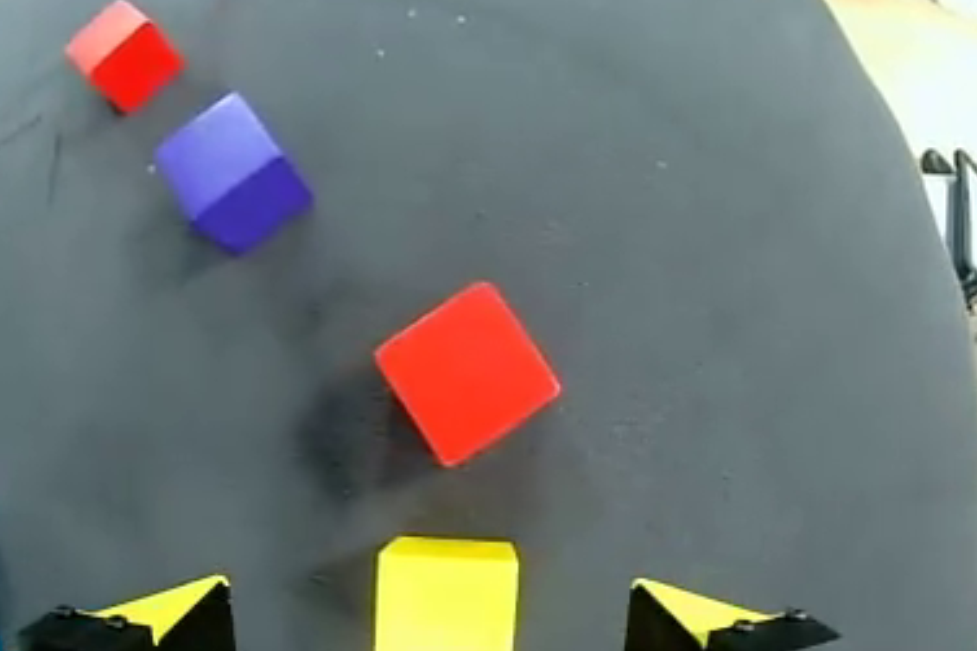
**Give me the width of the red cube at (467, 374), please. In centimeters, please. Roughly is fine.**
3 cm.

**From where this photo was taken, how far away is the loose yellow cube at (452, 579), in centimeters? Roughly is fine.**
11 cm.

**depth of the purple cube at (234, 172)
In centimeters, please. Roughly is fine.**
13 cm.

